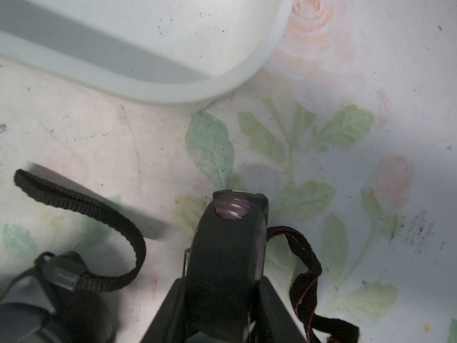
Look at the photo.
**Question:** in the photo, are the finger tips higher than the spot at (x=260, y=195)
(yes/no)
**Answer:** No.

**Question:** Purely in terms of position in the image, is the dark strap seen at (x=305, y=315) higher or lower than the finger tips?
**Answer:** Lower.

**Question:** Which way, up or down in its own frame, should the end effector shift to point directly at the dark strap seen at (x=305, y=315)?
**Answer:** Down.

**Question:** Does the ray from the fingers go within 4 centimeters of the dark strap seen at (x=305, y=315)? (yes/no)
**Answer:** no

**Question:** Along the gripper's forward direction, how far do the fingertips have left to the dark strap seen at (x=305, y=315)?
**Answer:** 1.9 centimeters forward.

